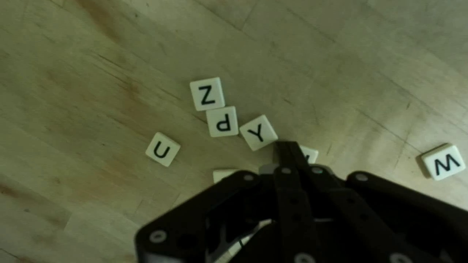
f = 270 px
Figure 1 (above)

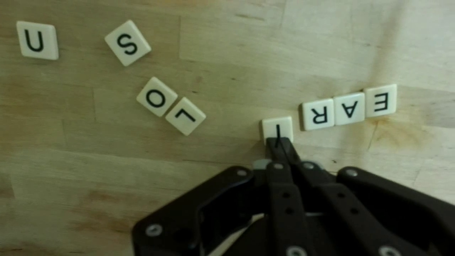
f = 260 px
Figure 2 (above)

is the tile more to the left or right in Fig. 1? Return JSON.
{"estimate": "left"}
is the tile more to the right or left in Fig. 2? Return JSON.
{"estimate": "left"}
